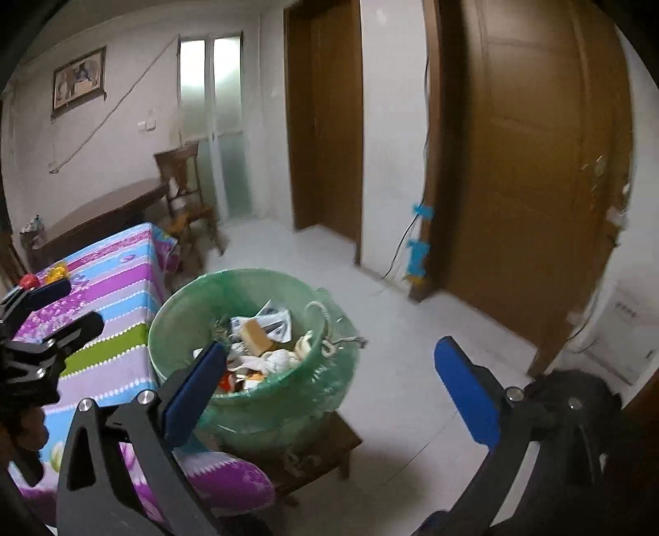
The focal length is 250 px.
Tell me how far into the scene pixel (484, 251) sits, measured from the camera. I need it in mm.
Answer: I'd say 1079 mm.
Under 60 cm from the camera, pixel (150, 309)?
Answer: yes
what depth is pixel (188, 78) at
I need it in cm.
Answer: Estimated at 147.4 cm.
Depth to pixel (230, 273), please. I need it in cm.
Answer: Pixel (230, 273) sits about 37.2 cm away.
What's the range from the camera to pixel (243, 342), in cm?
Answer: I'd estimate 35.0 cm.
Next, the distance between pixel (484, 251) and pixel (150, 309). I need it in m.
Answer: Roughly 1.297 m in a straight line.
